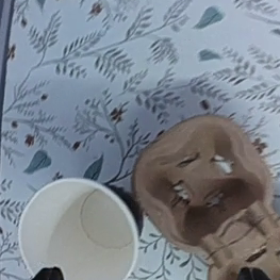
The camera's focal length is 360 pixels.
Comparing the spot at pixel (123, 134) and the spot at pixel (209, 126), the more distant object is the spot at pixel (123, 134).
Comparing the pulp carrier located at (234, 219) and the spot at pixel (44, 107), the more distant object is the spot at pixel (44, 107).
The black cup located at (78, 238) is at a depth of 33 cm.
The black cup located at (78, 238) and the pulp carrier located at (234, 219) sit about 14 cm from each other.
